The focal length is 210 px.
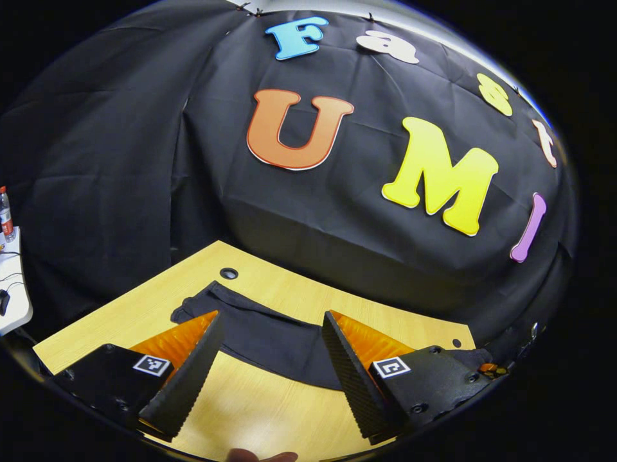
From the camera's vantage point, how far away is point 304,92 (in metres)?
0.49

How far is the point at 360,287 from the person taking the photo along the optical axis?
61.1 cm

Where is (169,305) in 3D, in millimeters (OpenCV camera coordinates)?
(-295, 187, 345)

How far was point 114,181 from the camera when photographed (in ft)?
1.47

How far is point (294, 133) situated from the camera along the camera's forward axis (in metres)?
0.53

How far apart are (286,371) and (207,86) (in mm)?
967

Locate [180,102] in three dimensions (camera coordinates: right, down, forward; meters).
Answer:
(-0.441, -0.546, 0.503)

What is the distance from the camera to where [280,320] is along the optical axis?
1.399ft

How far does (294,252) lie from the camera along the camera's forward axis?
615 millimetres

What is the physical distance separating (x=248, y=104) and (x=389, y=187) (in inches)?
20.62

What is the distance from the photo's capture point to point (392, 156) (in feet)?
1.61

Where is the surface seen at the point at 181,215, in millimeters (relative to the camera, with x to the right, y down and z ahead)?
(-488, -73, 685)

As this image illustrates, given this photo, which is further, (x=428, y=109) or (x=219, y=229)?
(x=219, y=229)

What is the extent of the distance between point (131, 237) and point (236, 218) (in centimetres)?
44.8

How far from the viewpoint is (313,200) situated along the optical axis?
1.841 feet

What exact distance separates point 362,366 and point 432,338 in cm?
65.5

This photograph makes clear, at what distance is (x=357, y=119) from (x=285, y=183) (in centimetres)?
29.9

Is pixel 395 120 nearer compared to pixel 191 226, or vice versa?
pixel 395 120

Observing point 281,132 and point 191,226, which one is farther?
point 191,226

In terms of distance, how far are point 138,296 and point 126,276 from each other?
0.45 metres

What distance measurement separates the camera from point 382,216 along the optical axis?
0.53 meters
